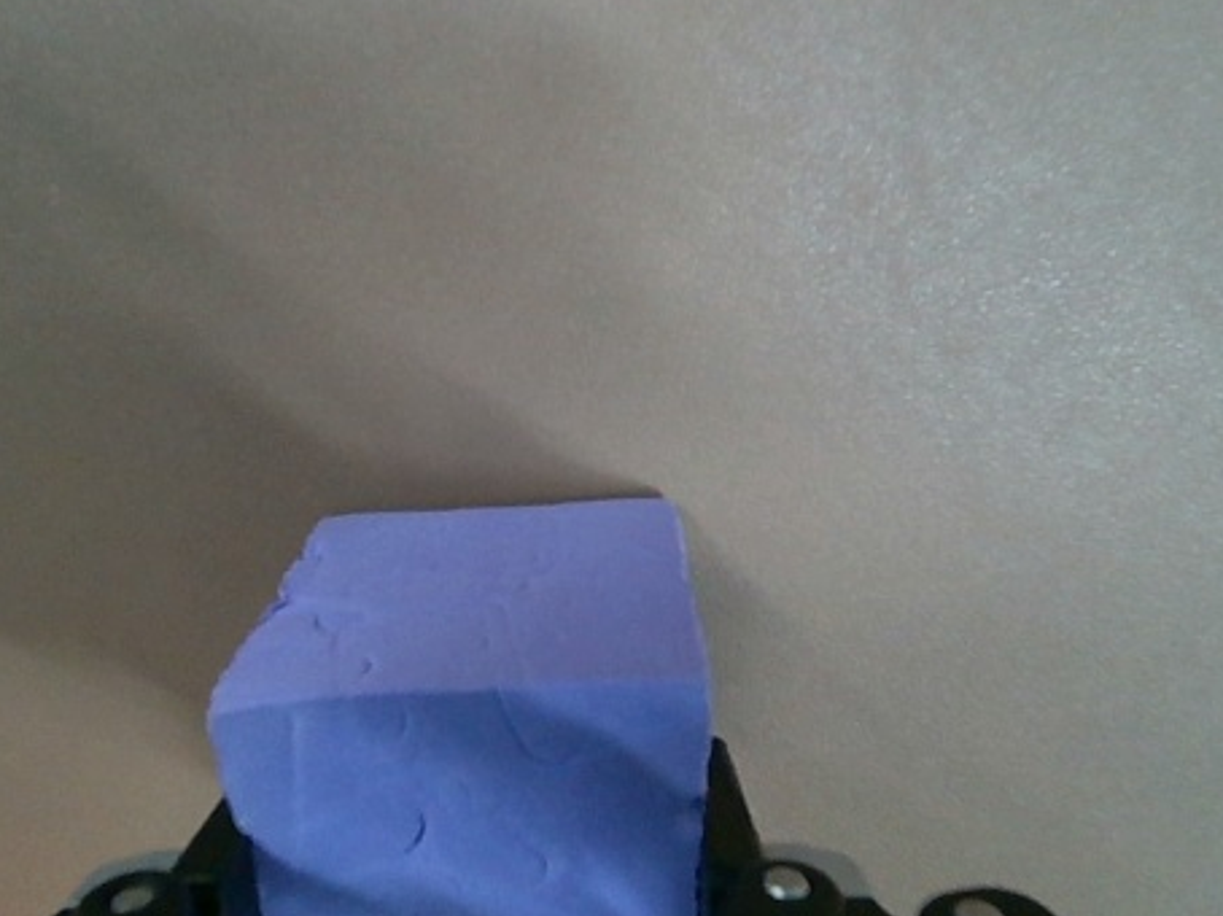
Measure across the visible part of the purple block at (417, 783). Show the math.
True span ≈ 5.6 cm
Edges: (228, 795), (704, 767)
Span in the image = √((704 - 228)² + (795 - 767)²) = 477 px
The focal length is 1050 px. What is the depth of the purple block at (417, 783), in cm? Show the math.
Distance from the camera = focal length × true span / span in the image = 1050 × 5.6 / 477 = 12.3 cm
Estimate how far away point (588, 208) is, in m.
0.160
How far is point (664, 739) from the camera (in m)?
0.120
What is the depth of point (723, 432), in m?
0.168
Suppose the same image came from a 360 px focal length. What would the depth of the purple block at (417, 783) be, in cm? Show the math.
Distance from the camera = focal length × true span / span in the image = 360 × 5.6 / 477 = 4.2 cm
